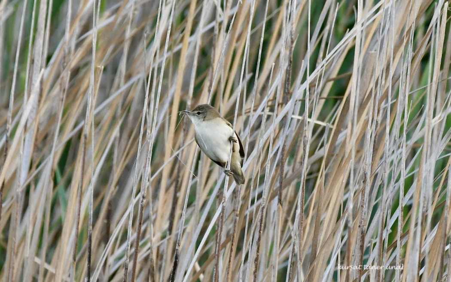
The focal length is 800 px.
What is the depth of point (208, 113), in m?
1.006
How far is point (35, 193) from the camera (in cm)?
104.2
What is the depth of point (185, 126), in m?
1.062
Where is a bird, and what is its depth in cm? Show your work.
Pixel: (217, 139)
Endpoints: (196, 106), (244, 183)
Span in pixels = sqrt((244 - 196)**2 + (183 - 106)**2) = 91 px
Real span ~ 11.5 cm
Depth = focal length * real span / span in pixels = 800 * 11.5 / 91 = 101.1 cm
